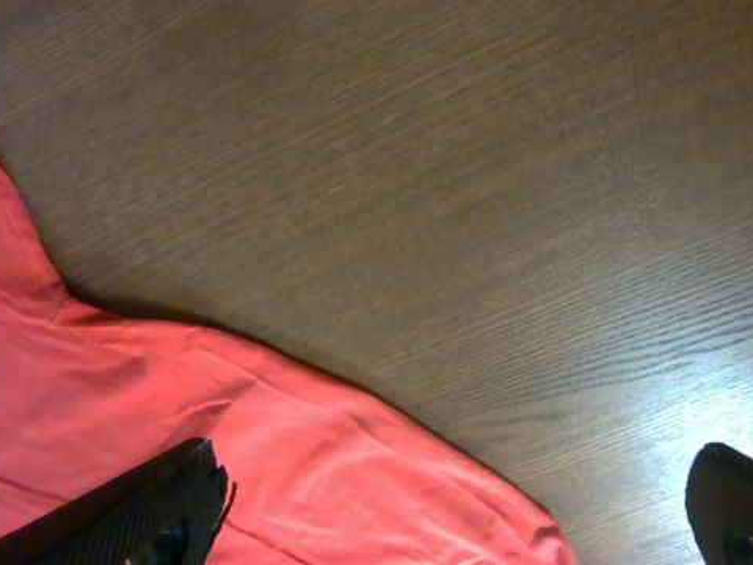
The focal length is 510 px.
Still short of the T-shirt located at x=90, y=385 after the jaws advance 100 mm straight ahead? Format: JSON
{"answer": true}

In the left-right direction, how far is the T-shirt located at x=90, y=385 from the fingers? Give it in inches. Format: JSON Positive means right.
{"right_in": -8.5}

